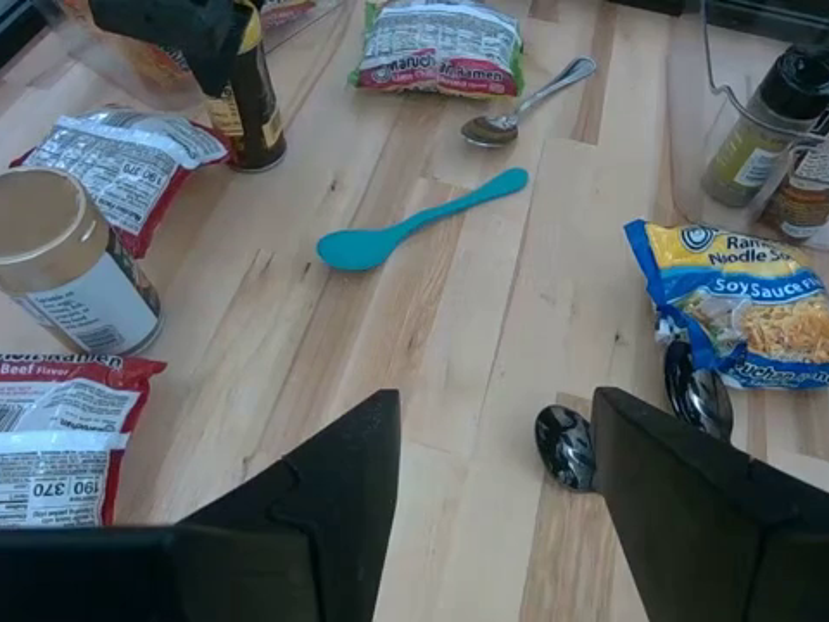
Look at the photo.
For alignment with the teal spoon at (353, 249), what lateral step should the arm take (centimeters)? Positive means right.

-8.0

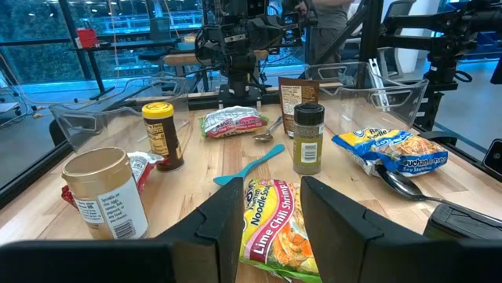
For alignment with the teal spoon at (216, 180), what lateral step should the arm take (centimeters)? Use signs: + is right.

-6.4

